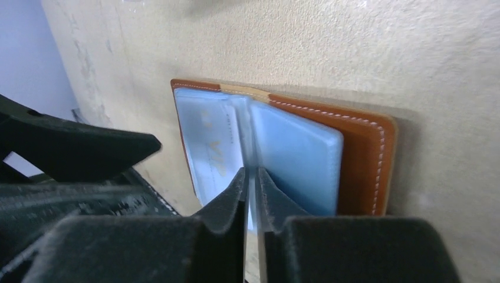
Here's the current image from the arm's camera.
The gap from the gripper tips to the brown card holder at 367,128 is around 75 mm.
